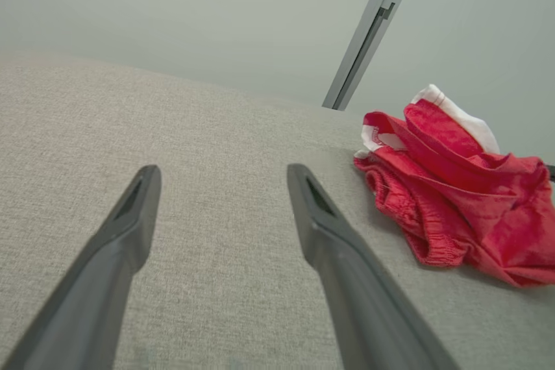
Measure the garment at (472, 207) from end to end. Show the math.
Actual size ~ 16.5 cm
Endpoints: (413, 99), (516, 286)
Apparent size = sqrt((516 - 413)**2 + (286 - 99)**2) = 213 px
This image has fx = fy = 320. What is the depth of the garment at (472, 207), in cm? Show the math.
Distance from the camera = focal length * actual size / apparent size = 320 * 16.5 / 213 = 24.8 cm
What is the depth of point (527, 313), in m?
0.23
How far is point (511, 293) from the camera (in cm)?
23.8
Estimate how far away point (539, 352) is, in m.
0.20
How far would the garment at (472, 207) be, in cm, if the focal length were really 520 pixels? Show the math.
Distance from the camera = focal length * actual size / apparent size = 520 * 16.5 / 213 = 40.3 cm
